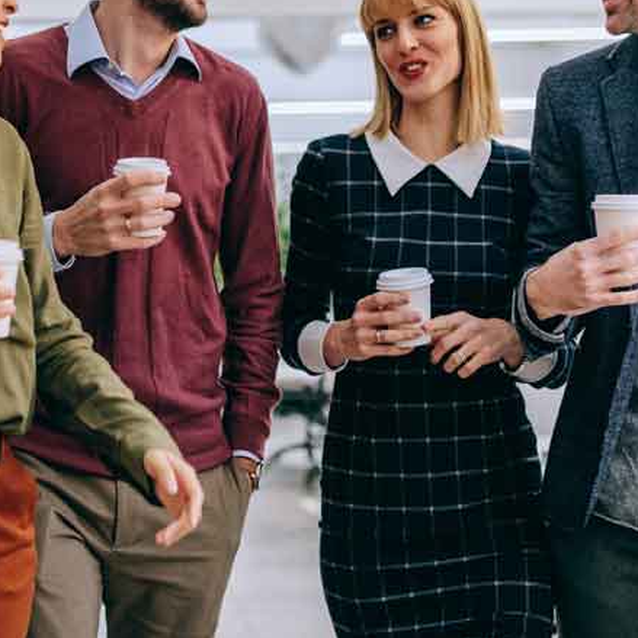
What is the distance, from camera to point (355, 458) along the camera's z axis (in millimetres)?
2384

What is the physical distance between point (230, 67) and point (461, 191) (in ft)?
1.63

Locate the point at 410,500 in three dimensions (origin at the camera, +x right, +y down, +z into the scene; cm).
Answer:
(15, 30, 235)

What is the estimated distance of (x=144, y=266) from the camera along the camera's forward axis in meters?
2.36

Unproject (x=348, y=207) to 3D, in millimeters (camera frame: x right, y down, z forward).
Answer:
(51, -195, 2439)

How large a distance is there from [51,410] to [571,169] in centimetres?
97

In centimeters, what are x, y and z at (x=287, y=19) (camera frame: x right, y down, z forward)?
(-13, -124, 578)

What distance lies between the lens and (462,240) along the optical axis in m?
2.40

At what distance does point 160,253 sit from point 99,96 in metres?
0.30

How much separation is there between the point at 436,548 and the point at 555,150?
0.70 m

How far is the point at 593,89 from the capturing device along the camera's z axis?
235 centimetres

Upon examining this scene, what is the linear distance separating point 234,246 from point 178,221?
0.16 meters

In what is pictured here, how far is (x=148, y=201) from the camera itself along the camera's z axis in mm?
2042

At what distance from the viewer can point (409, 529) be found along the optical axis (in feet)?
7.74

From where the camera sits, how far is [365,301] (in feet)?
7.25

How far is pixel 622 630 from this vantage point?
225cm

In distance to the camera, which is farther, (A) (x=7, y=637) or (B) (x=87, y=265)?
(B) (x=87, y=265)

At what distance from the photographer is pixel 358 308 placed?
2230 millimetres

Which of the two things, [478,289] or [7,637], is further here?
[478,289]

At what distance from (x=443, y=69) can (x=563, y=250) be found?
0.47 meters

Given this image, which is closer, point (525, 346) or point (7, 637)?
point (7, 637)
